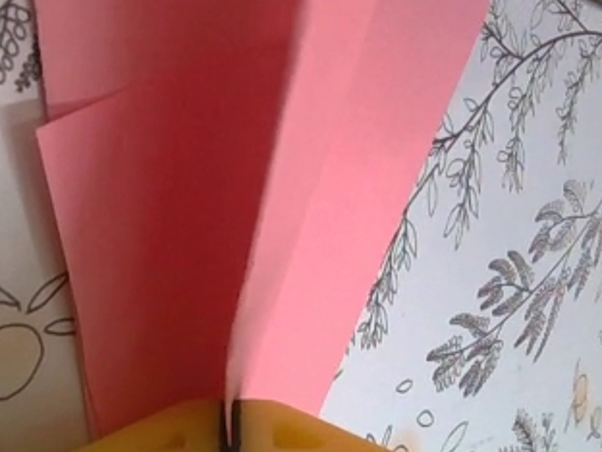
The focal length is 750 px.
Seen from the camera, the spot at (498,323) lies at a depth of 17 cm.
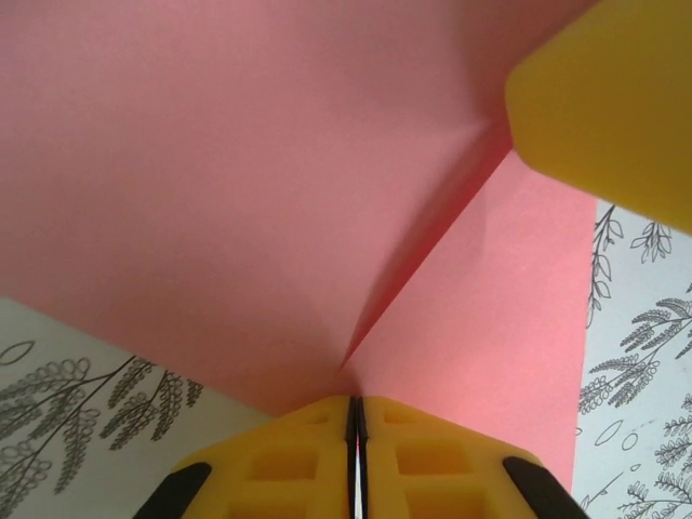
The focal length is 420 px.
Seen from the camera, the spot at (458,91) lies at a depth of 8 cm.
